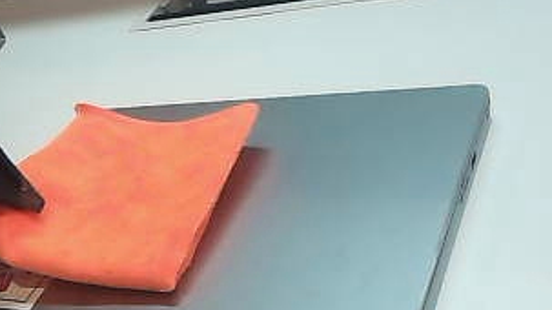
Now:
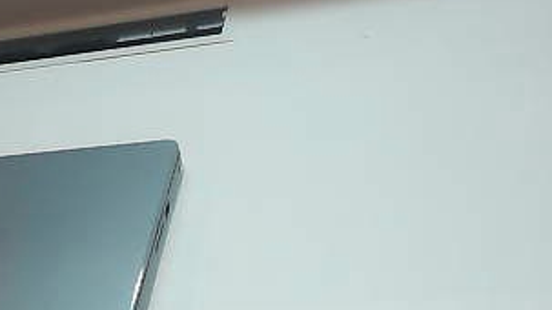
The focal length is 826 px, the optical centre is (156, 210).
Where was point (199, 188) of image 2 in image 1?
[510, 139]
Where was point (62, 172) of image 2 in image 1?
[358, 115]
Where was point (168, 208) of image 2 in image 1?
[474, 159]
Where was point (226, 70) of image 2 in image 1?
[544, 9]
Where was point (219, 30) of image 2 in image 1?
out of view
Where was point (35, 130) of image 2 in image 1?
[325, 71]
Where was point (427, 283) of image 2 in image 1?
out of view
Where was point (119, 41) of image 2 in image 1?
out of view
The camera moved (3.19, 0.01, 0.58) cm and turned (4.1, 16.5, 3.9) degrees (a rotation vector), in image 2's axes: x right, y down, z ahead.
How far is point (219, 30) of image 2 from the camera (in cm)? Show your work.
In image 1: out of view, so can't triangulate
Depth ≈ 73.0 cm
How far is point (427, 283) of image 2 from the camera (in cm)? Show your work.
In image 1: out of view, so can't triangulate
Depth ≈ 42.5 cm
